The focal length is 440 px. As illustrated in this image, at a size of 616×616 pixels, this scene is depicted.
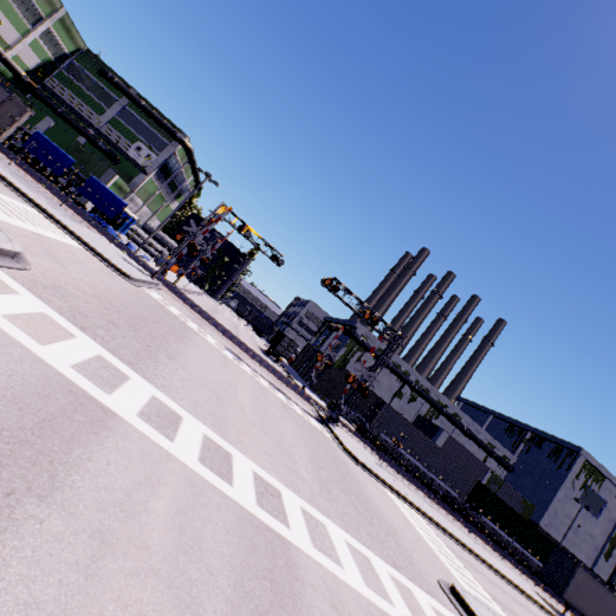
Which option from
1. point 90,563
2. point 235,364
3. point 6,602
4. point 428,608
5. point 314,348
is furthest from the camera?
point 314,348

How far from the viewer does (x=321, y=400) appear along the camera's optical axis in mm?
52720

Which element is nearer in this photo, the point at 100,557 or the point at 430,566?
the point at 100,557

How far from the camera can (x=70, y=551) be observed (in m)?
4.48

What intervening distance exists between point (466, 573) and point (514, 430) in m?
54.5

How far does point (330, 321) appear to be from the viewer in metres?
74.2

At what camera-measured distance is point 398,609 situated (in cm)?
944

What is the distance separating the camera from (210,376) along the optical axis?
56.1 ft

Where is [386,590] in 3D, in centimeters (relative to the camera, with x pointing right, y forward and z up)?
(175, 996, -599)

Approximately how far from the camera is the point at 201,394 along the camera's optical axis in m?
13.6

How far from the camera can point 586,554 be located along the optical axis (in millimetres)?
55266

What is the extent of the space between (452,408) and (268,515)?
5775 cm

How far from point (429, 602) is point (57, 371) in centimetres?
1021

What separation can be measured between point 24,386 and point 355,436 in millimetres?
35525

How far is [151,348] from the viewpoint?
46.5 ft

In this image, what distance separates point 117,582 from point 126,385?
18.0 ft

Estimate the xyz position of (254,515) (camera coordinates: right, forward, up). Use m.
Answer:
(-0.88, 8.37, -3.63)

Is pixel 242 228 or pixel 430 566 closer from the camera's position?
pixel 430 566

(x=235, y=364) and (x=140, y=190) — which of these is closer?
(x=235, y=364)

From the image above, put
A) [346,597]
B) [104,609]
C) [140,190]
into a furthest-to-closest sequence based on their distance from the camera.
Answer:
[140,190]
[346,597]
[104,609]

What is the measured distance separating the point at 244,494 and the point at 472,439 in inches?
2353

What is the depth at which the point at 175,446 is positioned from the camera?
338 inches

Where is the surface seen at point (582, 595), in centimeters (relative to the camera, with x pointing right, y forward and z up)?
(2015, 3253, -2087)
